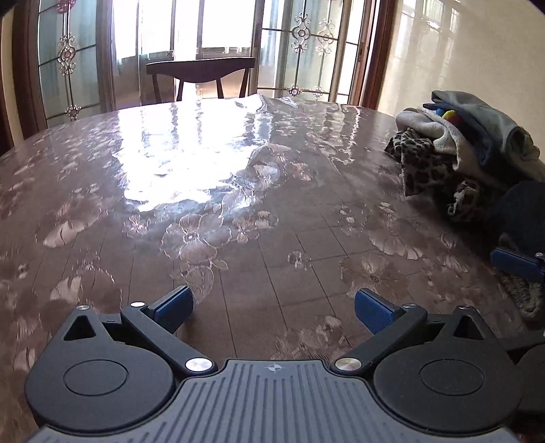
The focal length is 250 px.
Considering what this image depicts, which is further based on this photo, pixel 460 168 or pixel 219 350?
pixel 460 168

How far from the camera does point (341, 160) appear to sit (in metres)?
0.34

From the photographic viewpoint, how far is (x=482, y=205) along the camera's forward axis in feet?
0.73

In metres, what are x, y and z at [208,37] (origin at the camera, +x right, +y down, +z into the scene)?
(-0.553, -1.607, 1.698)

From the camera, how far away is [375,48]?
1.86 meters

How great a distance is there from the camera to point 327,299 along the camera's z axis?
0.17m

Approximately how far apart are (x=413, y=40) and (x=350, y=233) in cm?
234.0

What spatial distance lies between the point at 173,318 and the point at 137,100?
242.0cm

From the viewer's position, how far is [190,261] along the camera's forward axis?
18.0 centimetres

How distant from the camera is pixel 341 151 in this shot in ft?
1.21

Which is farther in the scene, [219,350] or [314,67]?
[314,67]

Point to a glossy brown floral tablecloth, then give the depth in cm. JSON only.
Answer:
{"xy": [238, 211], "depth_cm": 23.1}

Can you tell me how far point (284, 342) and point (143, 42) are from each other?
2.46 metres

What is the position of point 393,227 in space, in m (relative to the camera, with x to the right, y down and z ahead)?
(0.119, 0.001, 0.234)

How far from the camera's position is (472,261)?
0.20 metres

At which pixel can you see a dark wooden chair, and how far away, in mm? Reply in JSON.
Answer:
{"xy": [201, 73], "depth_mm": 928}

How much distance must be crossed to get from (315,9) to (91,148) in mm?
2305

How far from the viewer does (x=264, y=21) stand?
164.0 cm

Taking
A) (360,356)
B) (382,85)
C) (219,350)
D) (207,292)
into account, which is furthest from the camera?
(382,85)
